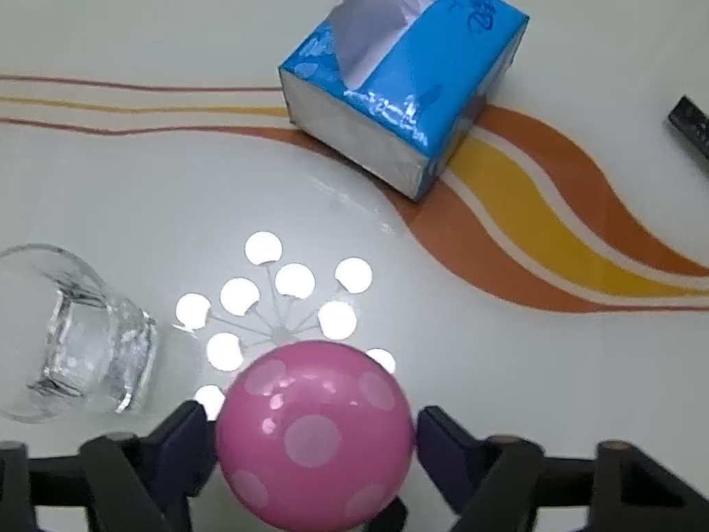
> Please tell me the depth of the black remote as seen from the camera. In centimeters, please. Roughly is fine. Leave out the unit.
31
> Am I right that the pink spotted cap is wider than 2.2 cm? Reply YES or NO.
YES.
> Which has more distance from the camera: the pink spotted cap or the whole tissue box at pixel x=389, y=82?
whole tissue box
